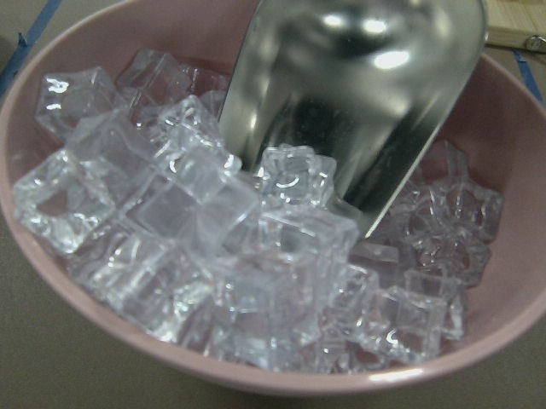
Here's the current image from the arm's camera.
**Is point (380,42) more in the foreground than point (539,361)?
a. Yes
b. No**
a

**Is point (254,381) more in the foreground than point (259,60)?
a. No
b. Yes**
b

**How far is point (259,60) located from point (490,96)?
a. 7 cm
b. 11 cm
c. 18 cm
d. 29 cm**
b

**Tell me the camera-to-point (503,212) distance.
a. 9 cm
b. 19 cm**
b

